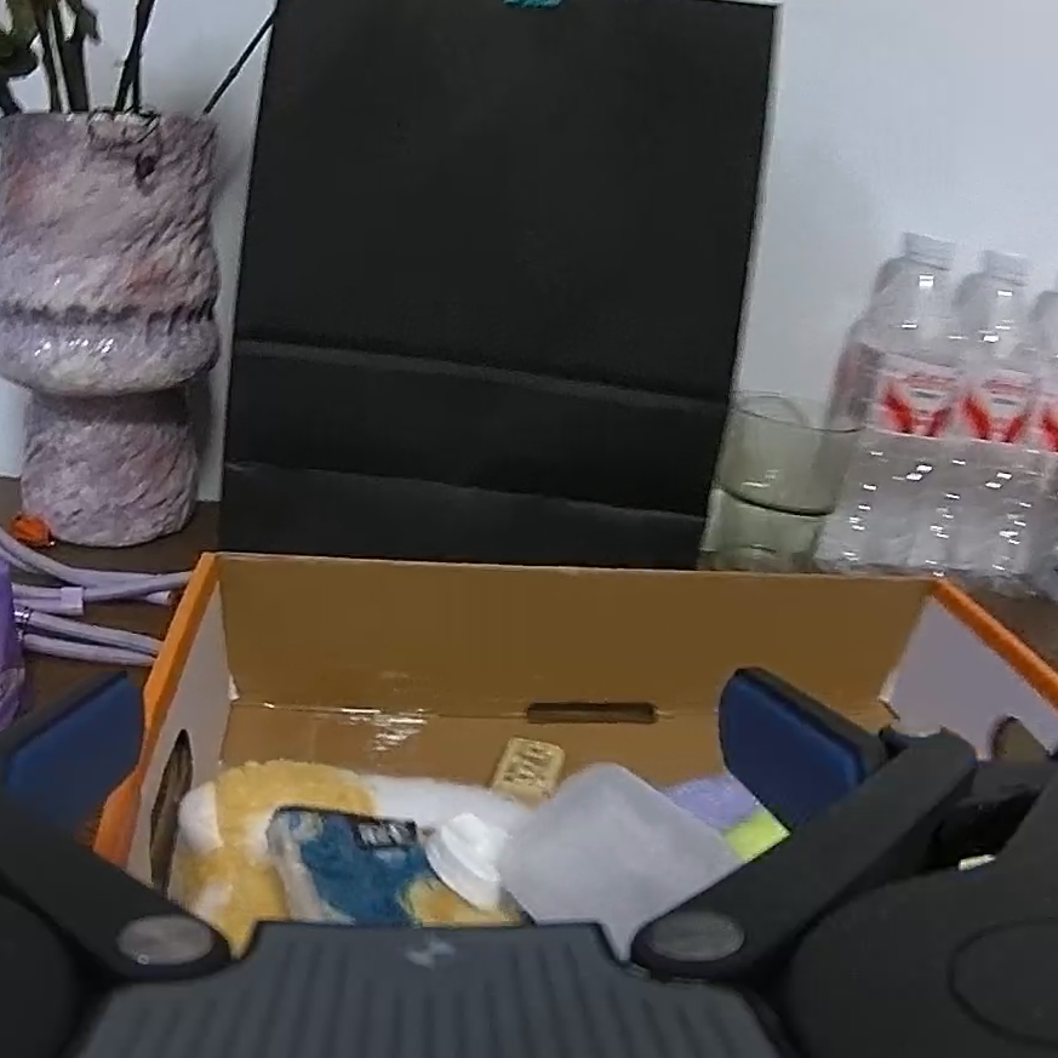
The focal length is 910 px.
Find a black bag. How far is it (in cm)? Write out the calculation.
Position in the image: (501, 261)
Edge pixels: (241, 246), (744, 307)
Size in pixels = sqrt((744 - 241)^2 + (307 - 246)^2) = 507 px
Physical size ≈ 25.1 cm
Distance = focal length * physical size / size in pixels = 910 * 25.1 / 507 = 45.1 cm
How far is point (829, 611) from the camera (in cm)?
37.9
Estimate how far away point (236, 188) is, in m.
0.517
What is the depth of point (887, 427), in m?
0.506
